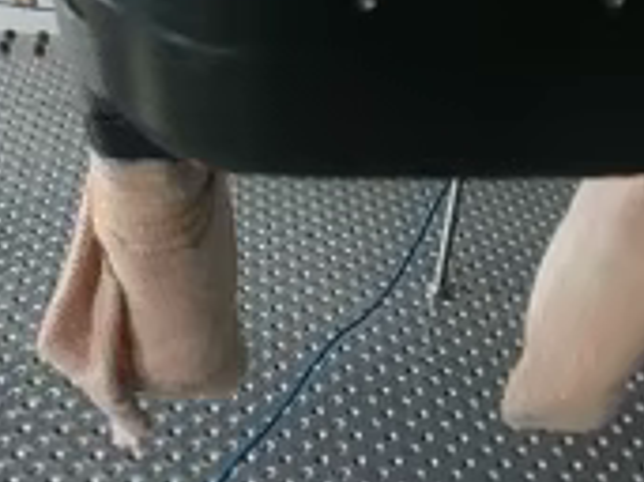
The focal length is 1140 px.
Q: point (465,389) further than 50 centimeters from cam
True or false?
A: True
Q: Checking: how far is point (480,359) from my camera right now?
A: That's 69.7 centimeters.
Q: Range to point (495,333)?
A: Its depth is about 72.4 centimeters.
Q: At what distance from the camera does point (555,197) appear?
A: Roughly 88.4 centimeters.
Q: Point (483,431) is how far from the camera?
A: Close to 64.1 centimeters.
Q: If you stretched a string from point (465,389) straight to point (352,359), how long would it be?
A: Looks like 7.0 centimeters.
